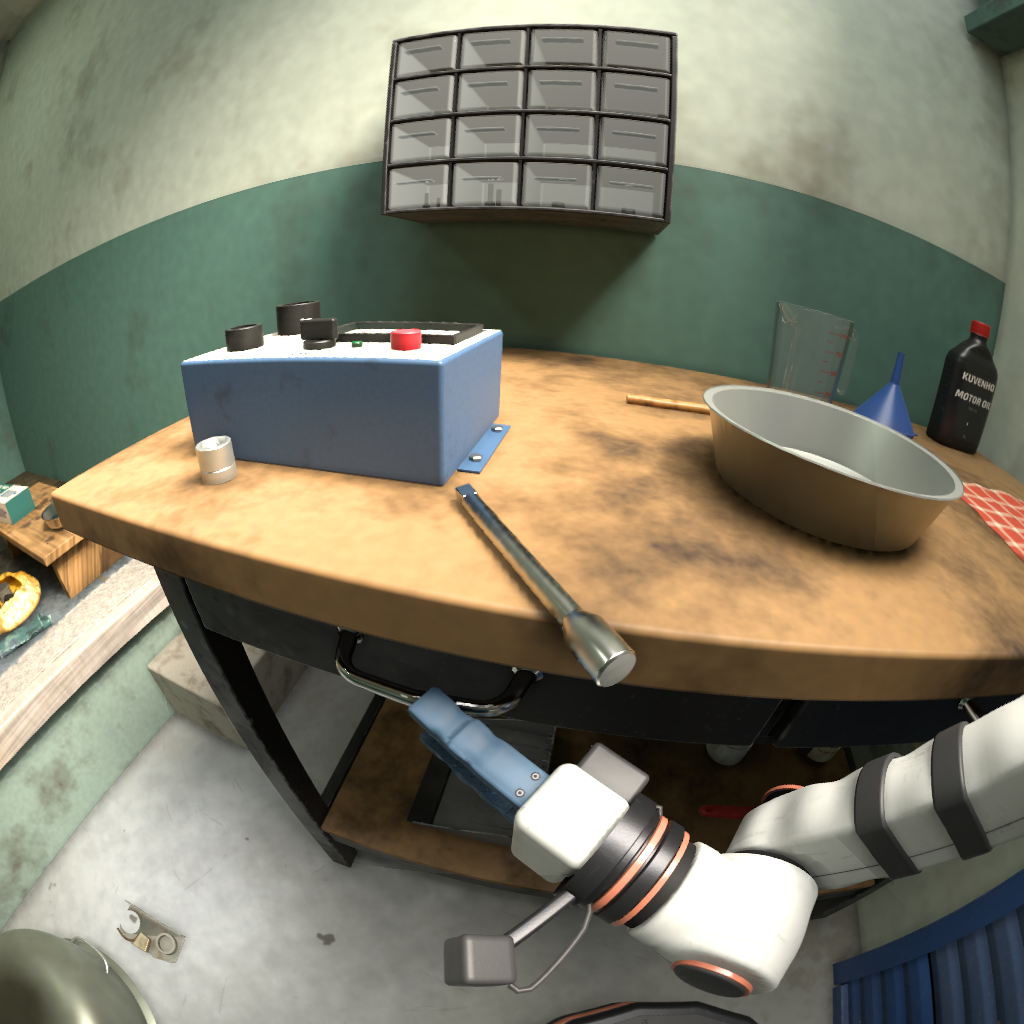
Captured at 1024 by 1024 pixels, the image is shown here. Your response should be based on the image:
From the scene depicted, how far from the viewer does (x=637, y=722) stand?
295 millimetres

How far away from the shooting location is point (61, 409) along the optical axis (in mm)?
1120

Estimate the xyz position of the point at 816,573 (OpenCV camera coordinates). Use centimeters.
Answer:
(17.2, 3.5, 22.1)

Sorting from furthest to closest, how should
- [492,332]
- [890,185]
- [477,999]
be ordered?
[477,999]
[890,185]
[492,332]

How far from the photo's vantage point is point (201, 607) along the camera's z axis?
1.145 feet

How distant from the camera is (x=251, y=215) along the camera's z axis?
71.9 centimetres

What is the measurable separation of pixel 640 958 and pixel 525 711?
0.813 metres

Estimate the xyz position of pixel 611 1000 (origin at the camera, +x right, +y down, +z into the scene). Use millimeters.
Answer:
(186, 912, 501)

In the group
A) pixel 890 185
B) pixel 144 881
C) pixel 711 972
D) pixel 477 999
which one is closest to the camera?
pixel 711 972

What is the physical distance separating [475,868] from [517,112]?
110.4 cm

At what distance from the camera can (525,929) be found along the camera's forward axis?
0.141m

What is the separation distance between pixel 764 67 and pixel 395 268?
29.99 inches

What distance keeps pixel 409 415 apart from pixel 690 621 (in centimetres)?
19.1

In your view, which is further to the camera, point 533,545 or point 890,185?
point 890,185

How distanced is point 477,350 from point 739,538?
21.3 cm

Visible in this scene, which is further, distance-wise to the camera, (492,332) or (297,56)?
(297,56)

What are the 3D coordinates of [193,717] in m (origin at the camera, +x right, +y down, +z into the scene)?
(-0.853, 0.550, 0.950)

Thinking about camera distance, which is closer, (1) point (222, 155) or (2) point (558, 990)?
(2) point (558, 990)

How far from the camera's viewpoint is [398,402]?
263mm

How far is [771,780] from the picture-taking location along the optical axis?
0.708 metres

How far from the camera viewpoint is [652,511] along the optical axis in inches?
10.79

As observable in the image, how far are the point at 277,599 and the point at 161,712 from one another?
121.0cm

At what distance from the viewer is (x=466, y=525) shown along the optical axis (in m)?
0.250
